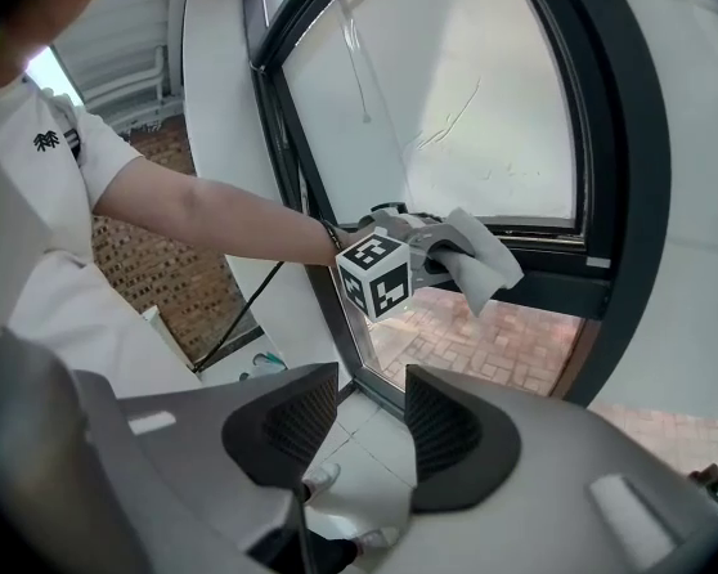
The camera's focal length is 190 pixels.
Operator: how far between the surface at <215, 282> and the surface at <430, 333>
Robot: ~185.2 centimetres.
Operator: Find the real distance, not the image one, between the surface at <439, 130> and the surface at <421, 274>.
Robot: ~31.2 centimetres.
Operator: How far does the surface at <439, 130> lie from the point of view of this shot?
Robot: ~30.3 centimetres.
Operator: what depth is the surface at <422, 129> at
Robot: ~32.3 centimetres.
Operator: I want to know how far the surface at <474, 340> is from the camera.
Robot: ~124.4 centimetres.
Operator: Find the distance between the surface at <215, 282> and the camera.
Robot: ~151.0 centimetres.
